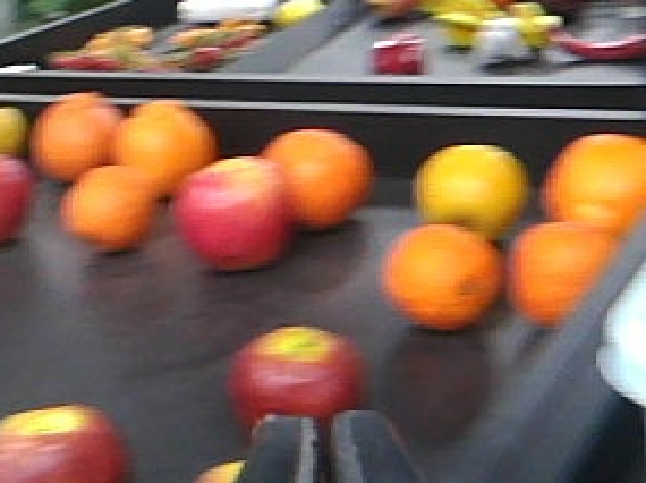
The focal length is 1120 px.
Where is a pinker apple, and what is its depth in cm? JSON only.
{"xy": [298, 368], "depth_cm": 60.4}
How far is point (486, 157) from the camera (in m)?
0.899
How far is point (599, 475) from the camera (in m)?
0.521
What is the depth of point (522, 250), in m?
0.757
